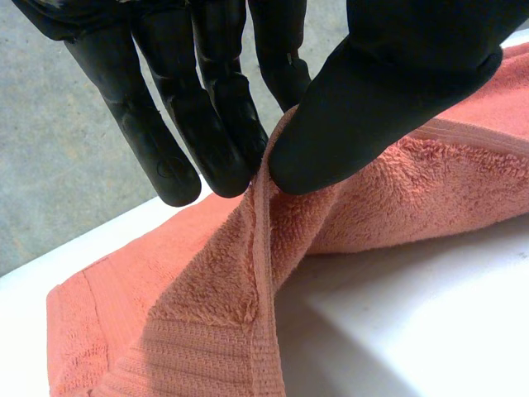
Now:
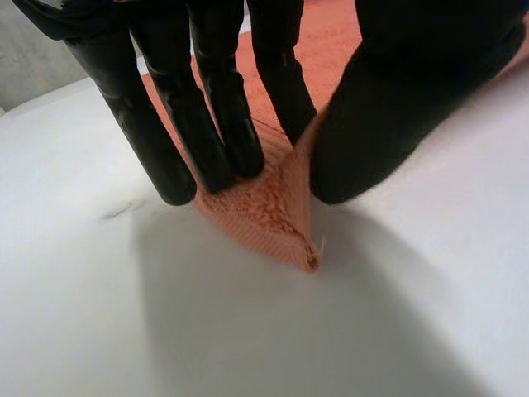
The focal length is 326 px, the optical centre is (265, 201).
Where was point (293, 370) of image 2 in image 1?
out of view
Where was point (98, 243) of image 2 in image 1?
out of view
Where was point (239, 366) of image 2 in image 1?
out of view
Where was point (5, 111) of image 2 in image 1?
out of view
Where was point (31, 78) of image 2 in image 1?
[12, 250]
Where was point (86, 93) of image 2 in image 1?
[67, 268]
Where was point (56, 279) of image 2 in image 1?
out of view
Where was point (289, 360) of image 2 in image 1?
out of view
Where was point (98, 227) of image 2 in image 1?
out of view
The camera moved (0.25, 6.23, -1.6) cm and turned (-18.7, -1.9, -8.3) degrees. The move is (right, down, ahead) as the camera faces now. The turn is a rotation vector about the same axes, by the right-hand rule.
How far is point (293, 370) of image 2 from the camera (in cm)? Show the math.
In image 1: out of view, so can't triangulate
Estimated depth ≈ 8.9 cm
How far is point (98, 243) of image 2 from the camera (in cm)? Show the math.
In image 1: out of view, so can't triangulate
Estimated depth ≈ 15.8 cm
